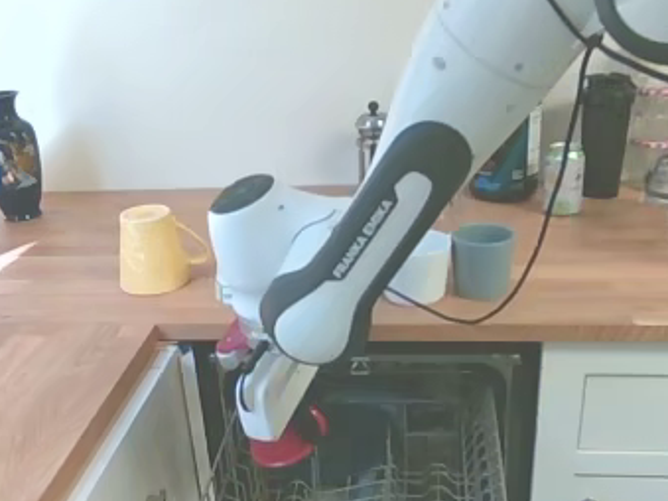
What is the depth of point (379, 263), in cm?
63.6
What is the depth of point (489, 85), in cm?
57.4
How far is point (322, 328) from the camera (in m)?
0.668
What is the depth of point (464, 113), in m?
0.581
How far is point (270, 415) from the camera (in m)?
0.814
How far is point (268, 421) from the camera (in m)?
0.812
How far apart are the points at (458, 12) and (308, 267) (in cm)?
23.2
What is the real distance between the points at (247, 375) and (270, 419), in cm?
5.8
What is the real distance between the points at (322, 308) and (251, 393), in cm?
17.9
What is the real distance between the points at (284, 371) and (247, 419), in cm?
6.4
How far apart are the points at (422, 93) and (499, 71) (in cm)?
5.7
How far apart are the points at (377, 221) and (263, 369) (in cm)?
25.7
